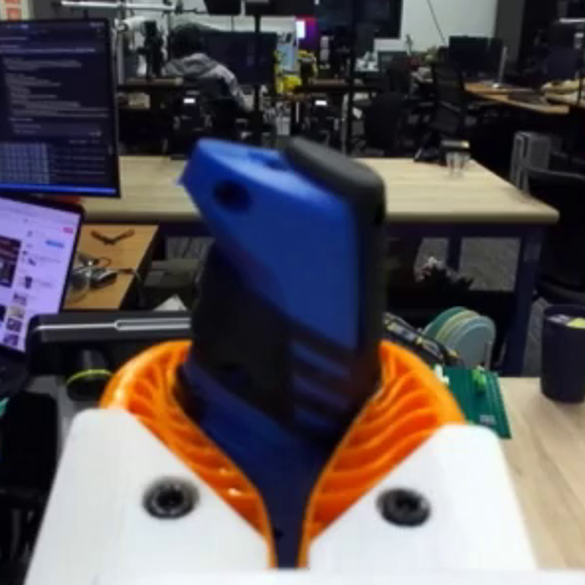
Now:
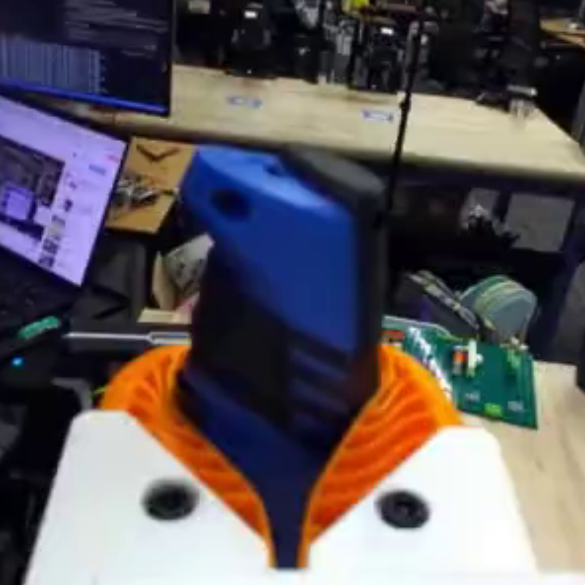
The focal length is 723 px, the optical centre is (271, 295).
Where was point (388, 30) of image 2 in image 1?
[322, 102]
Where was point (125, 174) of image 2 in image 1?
[81, 256]
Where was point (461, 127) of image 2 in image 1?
[403, 183]
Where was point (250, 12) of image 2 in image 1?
[188, 99]
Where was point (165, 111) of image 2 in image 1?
[115, 193]
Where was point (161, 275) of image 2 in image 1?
hidden
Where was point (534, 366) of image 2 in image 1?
[500, 382]
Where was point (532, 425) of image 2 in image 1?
[506, 435]
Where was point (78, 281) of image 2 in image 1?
hidden
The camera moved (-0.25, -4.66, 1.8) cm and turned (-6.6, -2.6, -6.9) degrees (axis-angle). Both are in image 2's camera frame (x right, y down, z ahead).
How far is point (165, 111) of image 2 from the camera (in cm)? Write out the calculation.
Match in image 1: (115, 193)
Lens distortion: small
Corrected for the turn = (115, 193) rotated by (6.6, 2.6, 6.9) degrees = (164, 91)
Shift in y = 91 - 111 = -20 px
Pixels from centre = 91 - 295 = -204 px
Depth = (focal length × move down - pixels from centre × move ahead) / shift = (723 × (-4.66) - (-204) × 1.8) / (-20) = (-3369.18 - (-367.2)) / (-20) = -3001.98 / (-20) = 150.1 cm
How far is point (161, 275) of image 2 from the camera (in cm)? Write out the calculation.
Match in image 1: hidden, so can't triangulate
Depth by eye ≈ 117.3 cm
